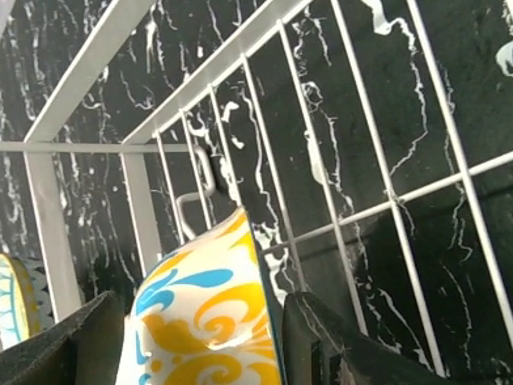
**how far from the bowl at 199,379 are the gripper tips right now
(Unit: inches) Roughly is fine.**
1 inch

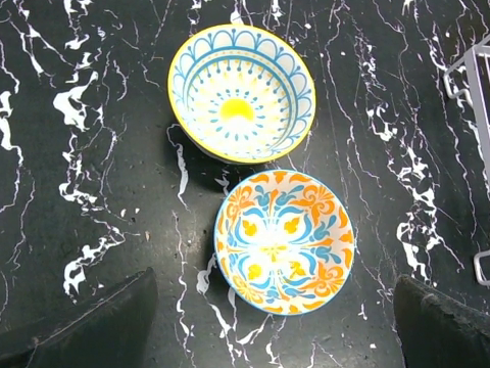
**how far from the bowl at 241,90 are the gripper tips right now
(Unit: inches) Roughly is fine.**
11 inches

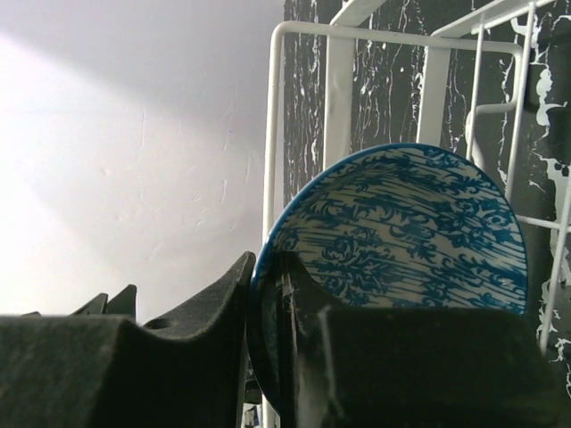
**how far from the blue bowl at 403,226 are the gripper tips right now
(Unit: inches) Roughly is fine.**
3 inches

